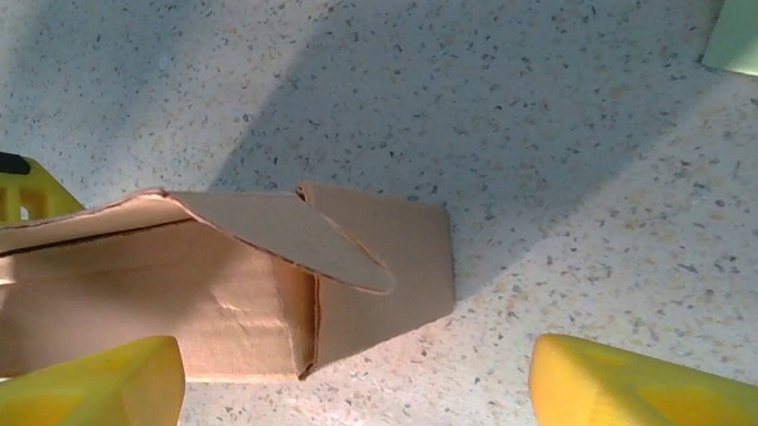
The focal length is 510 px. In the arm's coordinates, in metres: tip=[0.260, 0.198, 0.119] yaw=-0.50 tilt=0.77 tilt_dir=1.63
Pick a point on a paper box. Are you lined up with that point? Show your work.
Paper box: at (218, 300)
Going straight down, the gripper lands at: (487, 311)
Error right in the picture ≈ -0.032 m
Error up in the picture ≈ 0.011 m
Picture right, in the arm's axes = (cos(yaw), sin(yaw)) = (cos(-0.50), sin(-0.50)) = (0.878, -0.479)
Picture up, in the arm's axes = (-sin(yaw), cos(yaw)) = (0.479, 0.878)
Move = error right × picture right + error up × picture up = -0.032 × (0.878, -0.479) + 0.011 × (0.479, 0.878) = (-0.023, 0.025) m
New position = tip + move = (0.260, 0.198) + (-0.023, 0.025) = (0.237, 0.223) m
Distance to move = √((-0.023)² + 0.025²) = 0.034 m
Lined up (within 0.02 m)? 0.034 ≥ 0.02, so no
